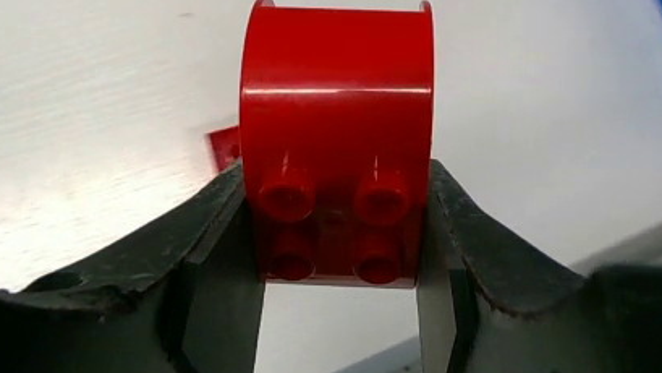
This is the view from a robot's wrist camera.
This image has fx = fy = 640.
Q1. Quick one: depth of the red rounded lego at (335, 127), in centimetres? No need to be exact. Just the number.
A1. 11

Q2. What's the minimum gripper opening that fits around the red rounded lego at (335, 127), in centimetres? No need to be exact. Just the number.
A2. 3

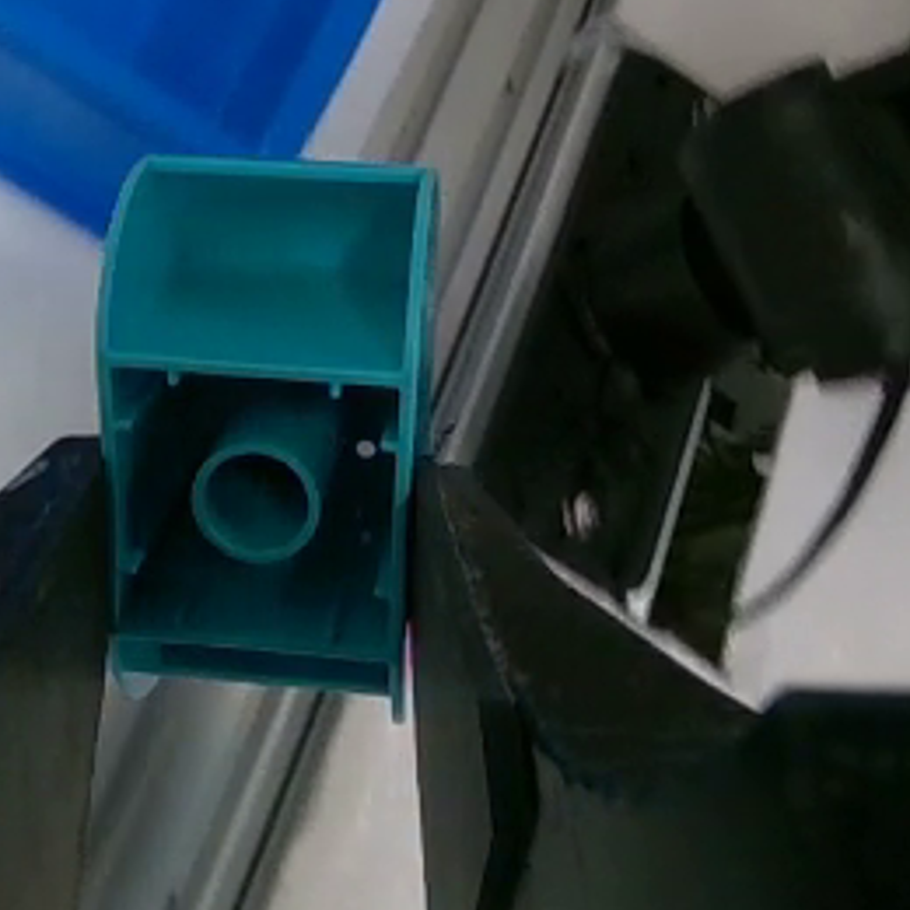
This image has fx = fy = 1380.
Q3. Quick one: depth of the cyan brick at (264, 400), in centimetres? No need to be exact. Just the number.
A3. 14

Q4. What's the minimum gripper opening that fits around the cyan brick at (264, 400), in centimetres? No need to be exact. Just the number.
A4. 3

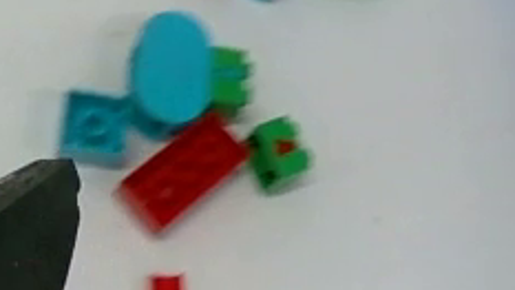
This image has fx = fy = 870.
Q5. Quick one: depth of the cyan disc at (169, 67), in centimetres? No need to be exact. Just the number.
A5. 44

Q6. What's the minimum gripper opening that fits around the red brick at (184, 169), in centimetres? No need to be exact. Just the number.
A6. 3

